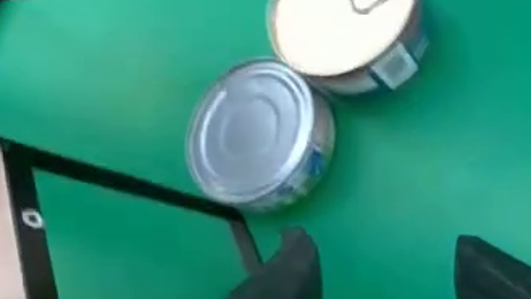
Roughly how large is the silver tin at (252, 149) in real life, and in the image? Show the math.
Real size ≈ 8.2 cm
Edges: (217, 199), (302, 79)
Size in pixels = √((302 − 217)² + (199 − 79)²) = 147 px
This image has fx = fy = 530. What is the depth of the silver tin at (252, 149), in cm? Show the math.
Distance = focal length × real size ÷ size in pixels = 530 × 8.2 ÷ 147 = 29.6 cm
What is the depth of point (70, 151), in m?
0.416
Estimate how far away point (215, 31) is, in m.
0.384
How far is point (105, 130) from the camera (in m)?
0.405
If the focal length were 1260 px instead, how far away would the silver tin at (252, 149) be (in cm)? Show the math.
Distance = focal length × real size ÷ size in pixels = 1260 × 8.2 ÷ 147 = 70.3 cm
